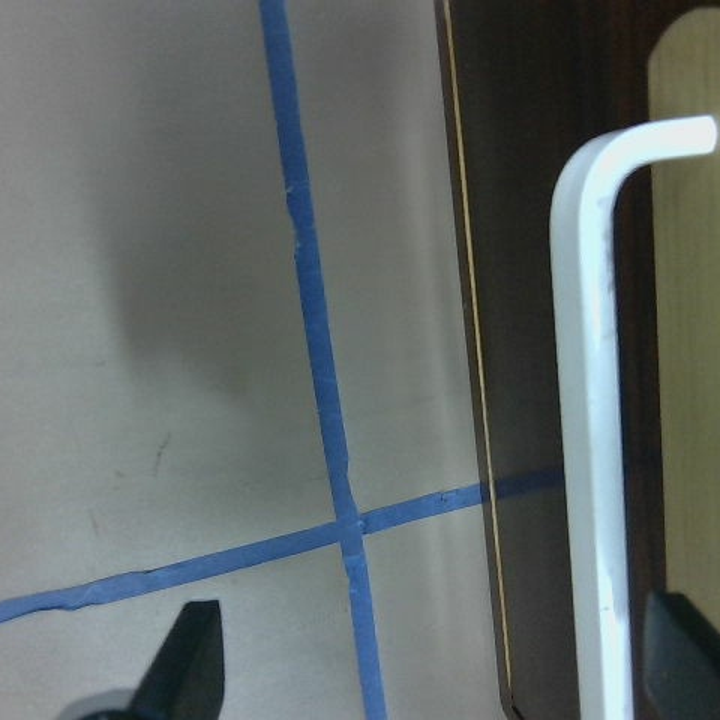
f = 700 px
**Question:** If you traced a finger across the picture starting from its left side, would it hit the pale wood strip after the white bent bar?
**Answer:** yes

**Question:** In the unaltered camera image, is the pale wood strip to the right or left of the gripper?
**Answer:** right

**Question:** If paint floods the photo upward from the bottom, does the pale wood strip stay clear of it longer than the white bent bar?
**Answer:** yes

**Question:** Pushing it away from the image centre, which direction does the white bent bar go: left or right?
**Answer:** right

